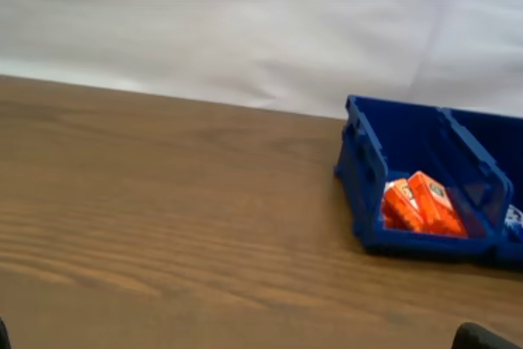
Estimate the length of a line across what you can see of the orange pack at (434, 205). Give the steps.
Real size: about 5.7 cm
Endpoints: (419, 172), (447, 234)
Apparent size = sqrt((447 - 419)^2 + (234 - 172)^2) = 68 px
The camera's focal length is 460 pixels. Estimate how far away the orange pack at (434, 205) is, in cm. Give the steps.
Distance = focal length * real size / apparent size = 460 * 5.7 / 68 = 38.6 cm
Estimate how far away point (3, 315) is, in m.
0.29
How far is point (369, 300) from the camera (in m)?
0.34
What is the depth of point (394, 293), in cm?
34.9
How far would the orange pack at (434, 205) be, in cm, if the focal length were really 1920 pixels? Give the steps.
Distance = focal length * real size / apparent size = 1920 * 5.7 / 68 = 160.9 cm
